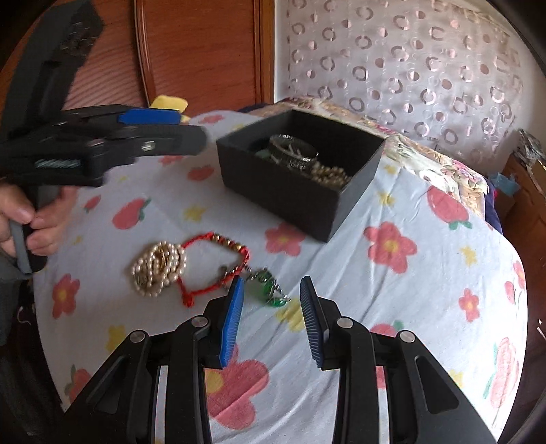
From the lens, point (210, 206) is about 0.203 meters away.
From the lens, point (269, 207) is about 0.190 meters away.
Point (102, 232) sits 0.183 meters from the camera.
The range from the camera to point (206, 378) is 0.104 meters.
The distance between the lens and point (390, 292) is 0.140 meters.
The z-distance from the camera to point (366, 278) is 0.149 meters.
